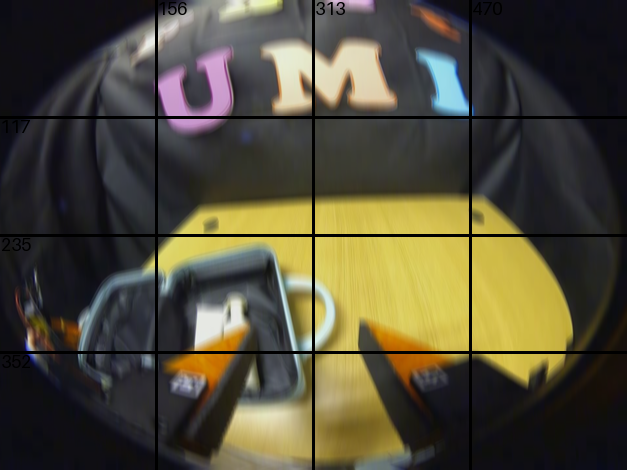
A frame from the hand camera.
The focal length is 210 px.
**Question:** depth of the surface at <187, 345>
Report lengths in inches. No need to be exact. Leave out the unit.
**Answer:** 10

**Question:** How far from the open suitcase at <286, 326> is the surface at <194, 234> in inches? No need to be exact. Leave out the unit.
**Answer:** 21

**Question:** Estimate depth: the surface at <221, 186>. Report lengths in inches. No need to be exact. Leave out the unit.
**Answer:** 26

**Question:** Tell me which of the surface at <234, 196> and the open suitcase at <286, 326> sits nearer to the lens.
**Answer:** open suitcase at <286, 326>

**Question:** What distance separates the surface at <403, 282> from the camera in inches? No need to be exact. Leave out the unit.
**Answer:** 15

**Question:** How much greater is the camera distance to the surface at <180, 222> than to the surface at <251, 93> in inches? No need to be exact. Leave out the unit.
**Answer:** 12

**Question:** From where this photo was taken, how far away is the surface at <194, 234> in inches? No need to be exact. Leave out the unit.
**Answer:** 25

